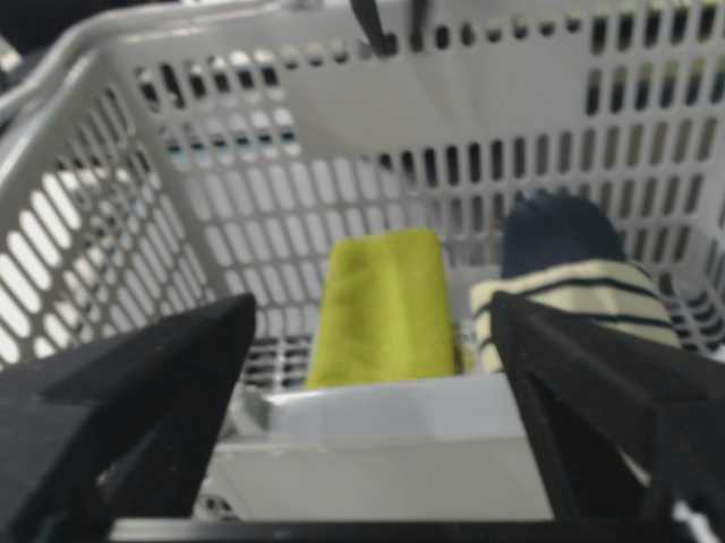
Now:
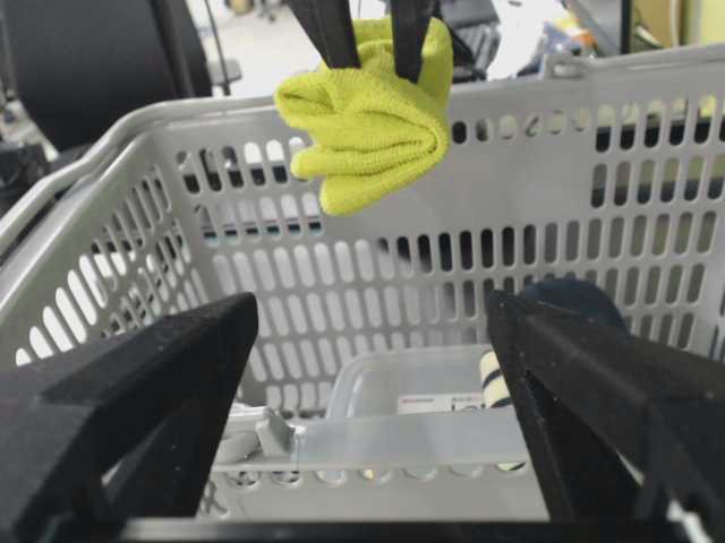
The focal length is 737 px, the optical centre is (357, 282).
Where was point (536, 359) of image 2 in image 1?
on the gripper
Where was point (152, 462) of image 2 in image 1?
on the gripper
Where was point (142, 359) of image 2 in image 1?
on the gripper
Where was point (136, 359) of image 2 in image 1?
on the gripper
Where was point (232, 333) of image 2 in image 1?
on the gripper
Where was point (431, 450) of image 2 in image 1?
[421, 425]
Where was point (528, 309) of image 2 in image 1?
on the gripper
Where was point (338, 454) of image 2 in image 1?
[321, 431]
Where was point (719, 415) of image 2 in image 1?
on the gripper
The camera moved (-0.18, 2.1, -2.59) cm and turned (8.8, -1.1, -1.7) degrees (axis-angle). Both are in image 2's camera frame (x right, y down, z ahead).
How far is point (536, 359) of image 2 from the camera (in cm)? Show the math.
In image 1: it moves with the camera, so can't triangulate
Estimated depth ≈ 12.8 cm
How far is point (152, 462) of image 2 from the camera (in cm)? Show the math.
In image 1: it moves with the camera, so can't triangulate
Estimated depth ≈ 11.8 cm
